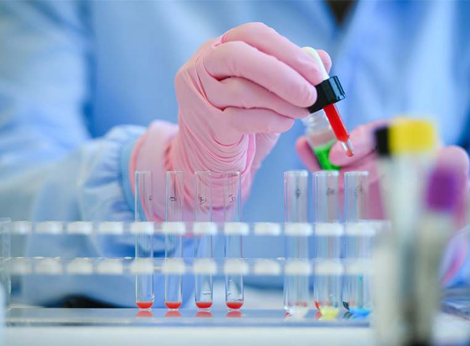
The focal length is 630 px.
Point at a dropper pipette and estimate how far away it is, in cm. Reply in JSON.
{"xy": [329, 102], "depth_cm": 37.9}
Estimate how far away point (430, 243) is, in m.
0.255
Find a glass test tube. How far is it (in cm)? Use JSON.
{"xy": [296, 242], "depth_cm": 36.6}
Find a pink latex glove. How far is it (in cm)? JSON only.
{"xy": [229, 111], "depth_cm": 40.1}
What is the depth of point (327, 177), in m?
0.380
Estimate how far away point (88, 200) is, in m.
0.476
